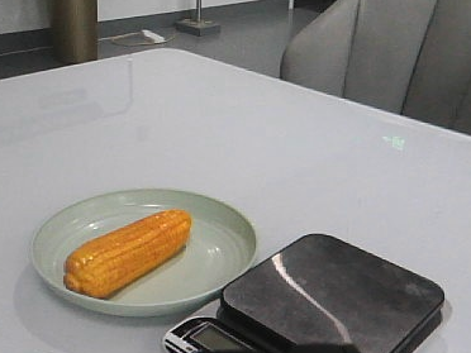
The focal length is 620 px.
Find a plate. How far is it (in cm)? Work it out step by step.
Pixel: (222, 244)
Edge pixels: (31, 252), (255, 252)
Apparent size = 255 − 31 = 224 px
Real size ≈ 19.2 cm
Depth = focal length × real size / apparent size = 620 × 19.2 / 224 = 53.1 cm
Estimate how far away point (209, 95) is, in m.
1.00
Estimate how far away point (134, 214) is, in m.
0.62
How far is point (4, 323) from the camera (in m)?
0.49
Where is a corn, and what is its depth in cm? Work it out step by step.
Pixel: (118, 257)
Edge pixels: (115, 230), (142, 275)
Apparent size = √((142 − 115)² + (275 − 230)²) = 52 px
Real size ≈ 4.4 cm
Depth = focal length × real size / apparent size = 620 × 4.4 / 52 = 52.5 cm
